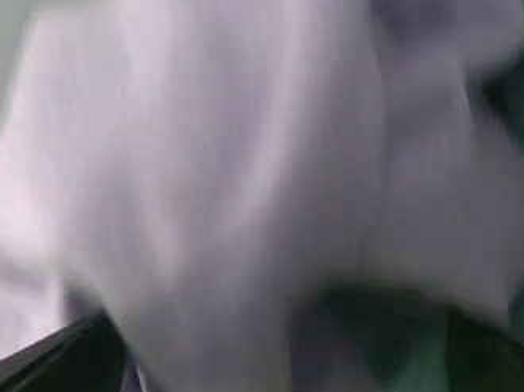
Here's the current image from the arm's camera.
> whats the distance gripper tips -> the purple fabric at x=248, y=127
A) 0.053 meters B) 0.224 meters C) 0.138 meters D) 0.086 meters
A
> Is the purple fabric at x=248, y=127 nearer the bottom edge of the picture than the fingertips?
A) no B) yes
A
